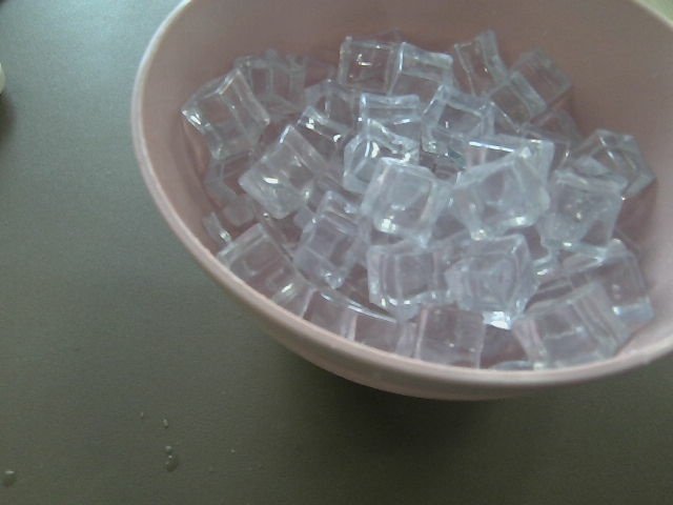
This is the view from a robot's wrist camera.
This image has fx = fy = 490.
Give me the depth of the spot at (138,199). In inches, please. 9.9 in or so.
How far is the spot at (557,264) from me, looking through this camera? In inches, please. 6.6 in, roughly.
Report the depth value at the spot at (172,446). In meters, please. About 0.190 m.
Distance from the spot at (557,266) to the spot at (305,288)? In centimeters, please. They're about 8.7 cm apart.
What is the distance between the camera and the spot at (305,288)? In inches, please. About 6.5 in.
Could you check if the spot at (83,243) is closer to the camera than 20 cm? No
